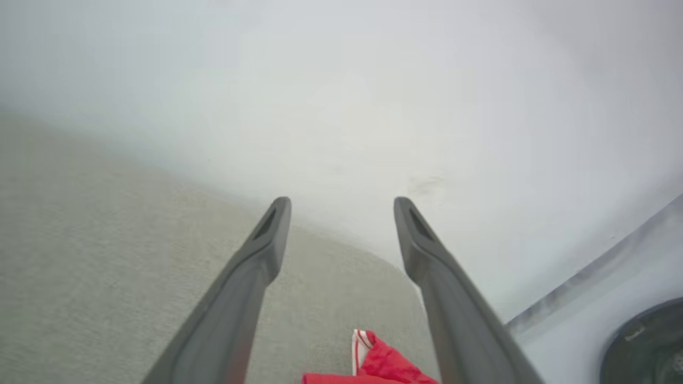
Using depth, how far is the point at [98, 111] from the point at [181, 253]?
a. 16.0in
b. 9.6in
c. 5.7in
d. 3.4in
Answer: a.
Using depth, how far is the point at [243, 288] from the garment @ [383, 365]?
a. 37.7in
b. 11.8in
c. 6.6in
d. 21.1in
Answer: b.
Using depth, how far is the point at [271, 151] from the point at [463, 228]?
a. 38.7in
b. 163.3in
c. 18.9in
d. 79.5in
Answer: c.
